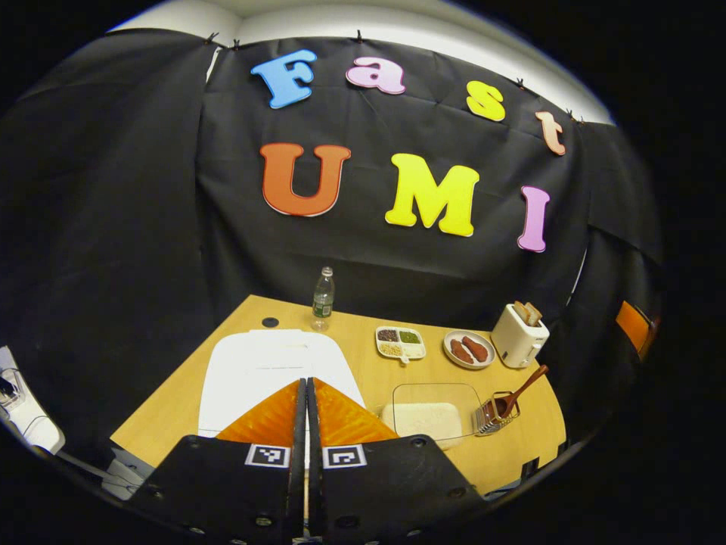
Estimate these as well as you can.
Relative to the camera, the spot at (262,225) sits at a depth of 768 mm.
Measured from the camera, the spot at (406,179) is 752 mm away.
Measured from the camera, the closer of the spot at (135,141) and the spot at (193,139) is the spot at (135,141).
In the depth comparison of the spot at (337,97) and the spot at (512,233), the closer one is the spot at (337,97).
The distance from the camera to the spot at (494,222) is 806 mm.
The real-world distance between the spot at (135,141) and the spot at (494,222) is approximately 1257 mm.
